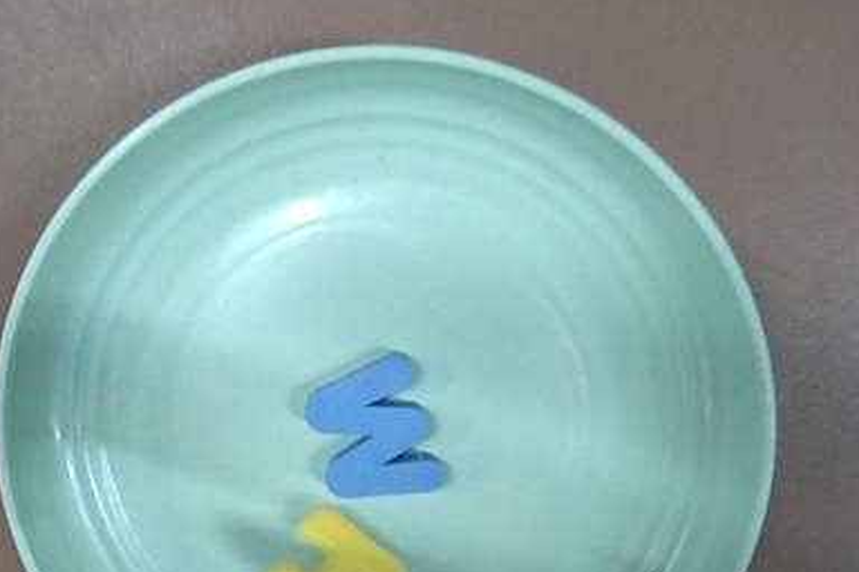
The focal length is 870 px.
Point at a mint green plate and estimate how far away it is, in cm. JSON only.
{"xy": [343, 204], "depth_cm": 22.9}
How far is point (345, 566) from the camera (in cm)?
24.7
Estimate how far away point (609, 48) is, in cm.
22.2
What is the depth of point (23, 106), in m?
0.234
